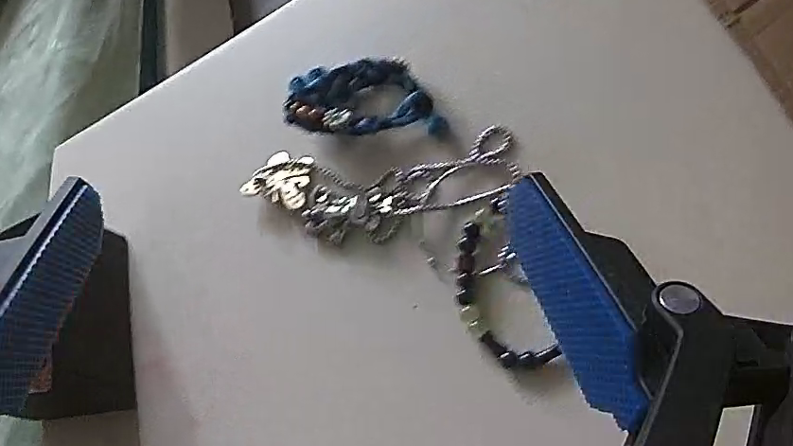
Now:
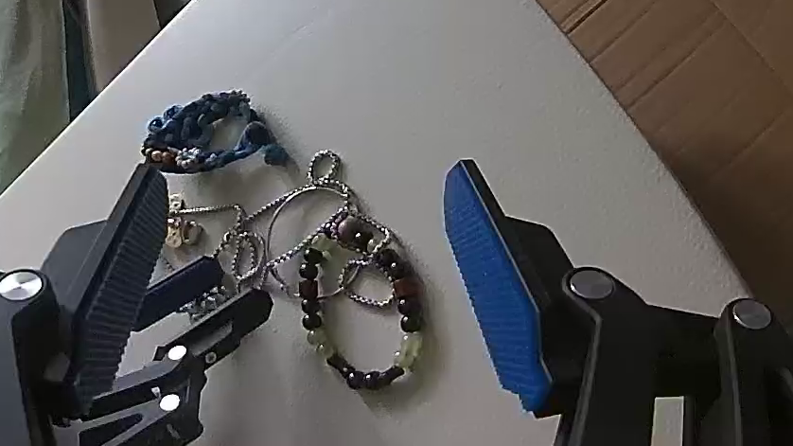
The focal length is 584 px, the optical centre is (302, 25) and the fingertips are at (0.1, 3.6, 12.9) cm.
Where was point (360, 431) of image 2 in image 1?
[505, 414]
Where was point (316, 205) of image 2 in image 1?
[478, 182]
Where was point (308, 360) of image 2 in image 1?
[459, 336]
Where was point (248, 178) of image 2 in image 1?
[400, 148]
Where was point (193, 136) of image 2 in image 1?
[340, 99]
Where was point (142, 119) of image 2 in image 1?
[282, 76]
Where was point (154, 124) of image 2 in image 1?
[296, 82]
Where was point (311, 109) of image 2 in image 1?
[478, 87]
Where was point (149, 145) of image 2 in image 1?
[295, 101]
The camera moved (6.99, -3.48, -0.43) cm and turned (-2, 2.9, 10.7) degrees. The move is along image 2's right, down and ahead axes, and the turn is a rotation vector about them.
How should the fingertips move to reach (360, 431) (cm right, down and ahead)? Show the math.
Same point in image 1: (505, 414)
Lens distortion: too large to triangulate
Depth ~ 19.0 cm
Right of the camera ~ 2.3 cm
Down from the camera ~ 16.2 cm
From the fingertips = (right, down, depth) - fingertips = (2.3, 16.2, 19.0) - (0.1, 3.6, 12.9) = (2.2, 12.6, 6.1) cm
Is that point where the fingertips would close? no
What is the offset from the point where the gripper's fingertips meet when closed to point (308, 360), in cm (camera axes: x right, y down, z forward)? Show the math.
Same point in image 1: (459, 336)
Lens distortion: too large to triangulate
Depth ~ 22.0 cm
Right of the camera ~ 0.2 cm
Down from the camera ~ 14.3 cm
From the fingertips = (right, down, depth) - fingertips = (0.2, 14.3, 22.0) - (0.1, 3.6, 12.9) = (0.1, 10.7, 9.1) cm
Is that point where the fingertips would close? no
